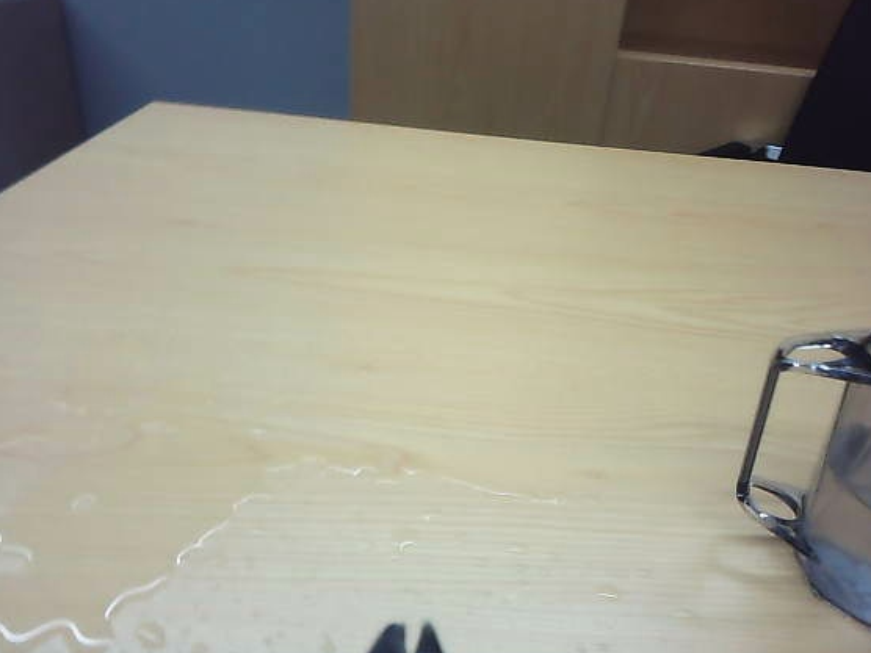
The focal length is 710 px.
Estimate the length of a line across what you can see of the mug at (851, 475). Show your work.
Physical size: about 11.2 cm
Opposite edges: (851, 334), (851, 616)
Size in pixels = 616 - 334 = 282 px
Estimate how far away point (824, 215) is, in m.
0.719
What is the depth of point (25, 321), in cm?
41.7
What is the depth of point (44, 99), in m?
1.704
